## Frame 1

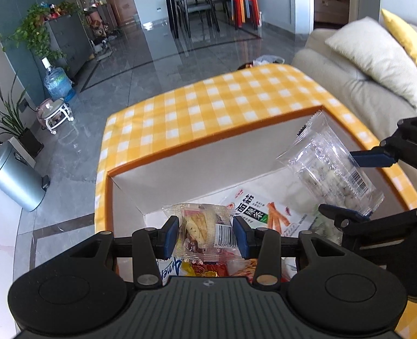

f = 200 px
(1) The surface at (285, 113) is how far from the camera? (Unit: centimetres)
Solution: ~22.7 centimeters.
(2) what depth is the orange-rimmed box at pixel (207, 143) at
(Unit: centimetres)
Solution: ~22.6 centimeters.
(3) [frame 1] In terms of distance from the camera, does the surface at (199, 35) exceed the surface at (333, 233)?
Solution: Yes.
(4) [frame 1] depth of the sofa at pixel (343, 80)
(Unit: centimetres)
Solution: ~51.8 centimeters.
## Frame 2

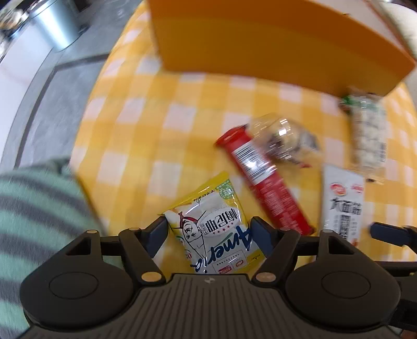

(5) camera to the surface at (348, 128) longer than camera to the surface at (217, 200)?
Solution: Yes.
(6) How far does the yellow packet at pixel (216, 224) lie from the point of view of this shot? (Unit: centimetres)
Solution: ~14.0 centimeters.
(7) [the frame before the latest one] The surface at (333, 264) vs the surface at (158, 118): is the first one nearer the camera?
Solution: Yes.
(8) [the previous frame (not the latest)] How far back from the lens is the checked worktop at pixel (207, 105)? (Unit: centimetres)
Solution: ~44.2 centimeters.
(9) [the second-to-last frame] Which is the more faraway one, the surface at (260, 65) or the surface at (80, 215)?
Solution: The surface at (80, 215).
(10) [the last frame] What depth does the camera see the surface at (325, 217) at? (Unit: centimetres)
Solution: ~15.9 centimeters.
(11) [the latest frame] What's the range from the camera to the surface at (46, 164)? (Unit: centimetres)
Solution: ~15.8 centimeters.
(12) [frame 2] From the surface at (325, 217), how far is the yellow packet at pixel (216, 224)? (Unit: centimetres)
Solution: ~10.8 centimeters.
